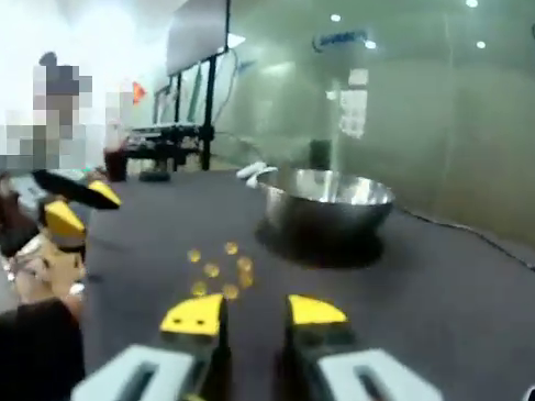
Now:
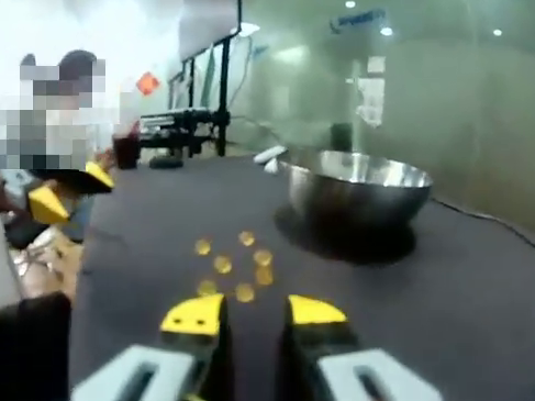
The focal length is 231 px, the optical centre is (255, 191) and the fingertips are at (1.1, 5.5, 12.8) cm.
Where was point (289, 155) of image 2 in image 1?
[268, 175]
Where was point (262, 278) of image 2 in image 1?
[244, 280]
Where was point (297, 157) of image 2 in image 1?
[274, 177]
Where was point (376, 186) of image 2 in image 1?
[344, 205]
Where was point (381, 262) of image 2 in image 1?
[351, 268]
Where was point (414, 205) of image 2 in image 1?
[377, 221]
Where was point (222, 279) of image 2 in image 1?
[211, 282]
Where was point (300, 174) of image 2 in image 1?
[276, 194]
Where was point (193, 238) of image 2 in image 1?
[186, 248]
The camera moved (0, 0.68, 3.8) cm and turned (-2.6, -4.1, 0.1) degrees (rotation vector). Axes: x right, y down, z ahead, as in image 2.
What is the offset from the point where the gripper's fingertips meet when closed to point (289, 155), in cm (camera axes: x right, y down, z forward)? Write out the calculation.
Match in image 1: (268, 175)
Lens distortion: small
Corrected for the turn = (268, 175) rotated by (2.6, 4.1, -0.1) degrees = (285, 164)
Disparity in y = 164 - 155 = 9 px, too small to triangulate
Depth ~ 33.0 cm
Right of the camera = (x - centre x) * depth / focal length = (289 - 255) * 33.0 / 231 = 4.9 cm
Down from the camera = (y - centre y) * depth / focal length = (155 - 191) * 33.0 / 231 = -5.1 cm
From the fingertips = (right, down, depth) - fingertips = (4.9, -5.1, 33.0) - (1.1, 5.5, 12.8) = (3.8, -10.6, 20.2) cm
Would the fingertips close on that exact spot? no
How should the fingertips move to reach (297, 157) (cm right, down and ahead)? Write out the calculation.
Match in image 1: (274, 177)
Lens distortion: small
Corrected for the turn = (274, 177) rotated by (2.6, 4.1, -0.1) degrees = (291, 166)
Disparity in y = 166 - 157 = 9 px, too small to triangulate
Depth ~ 33.8 cm
Right of the camera = (x - centre x) * depth / focal length = (297 - 255) * 33.8 / 231 = 6.1 cm
Down from the camera = (y - centre y) * depth / focal length = (157 - 191) * 33.8 / 231 = -5.0 cm
From the fingertips = (right, down, depth) - fingertips = (6.1, -5.0, 33.8) - (1.1, 5.5, 12.8) = (5.0, -10.5, 21.0) cm
Would the fingertips close on that exact spot? no
